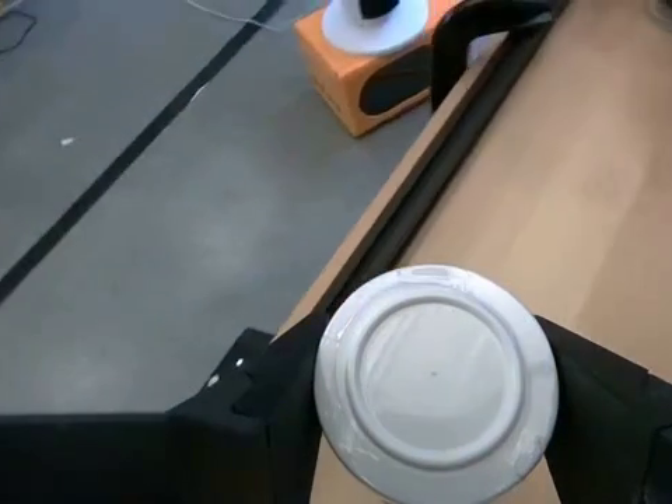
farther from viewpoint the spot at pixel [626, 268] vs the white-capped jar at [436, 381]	the spot at pixel [626, 268]
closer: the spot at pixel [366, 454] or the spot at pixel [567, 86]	the spot at pixel [366, 454]
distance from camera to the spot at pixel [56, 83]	189.6 cm
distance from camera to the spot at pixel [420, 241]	27.1 cm
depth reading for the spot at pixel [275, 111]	155.7 cm
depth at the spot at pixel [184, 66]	178.4 cm
